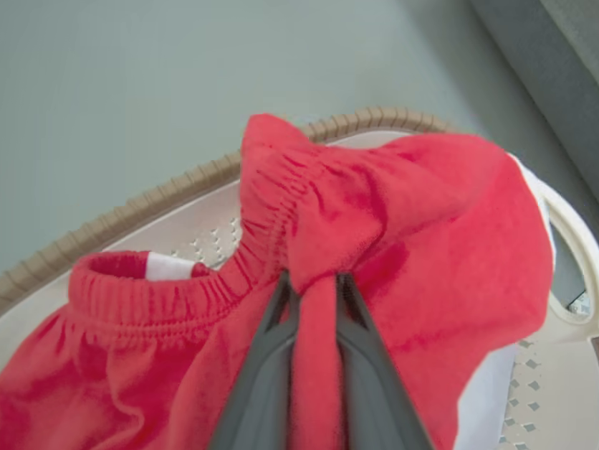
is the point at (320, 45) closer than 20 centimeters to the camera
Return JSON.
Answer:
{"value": false}
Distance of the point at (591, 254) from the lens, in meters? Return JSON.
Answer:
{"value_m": 0.159}
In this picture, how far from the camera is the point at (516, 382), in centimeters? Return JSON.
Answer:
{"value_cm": 21.3}
